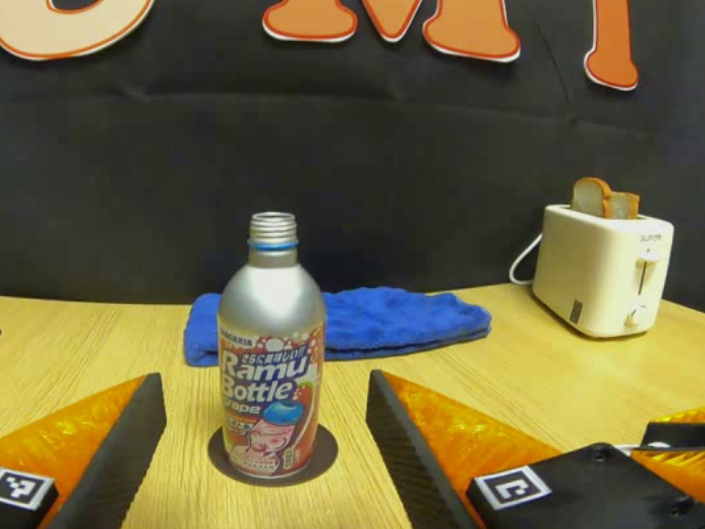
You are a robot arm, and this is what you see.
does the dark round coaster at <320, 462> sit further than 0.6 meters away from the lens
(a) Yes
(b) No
b
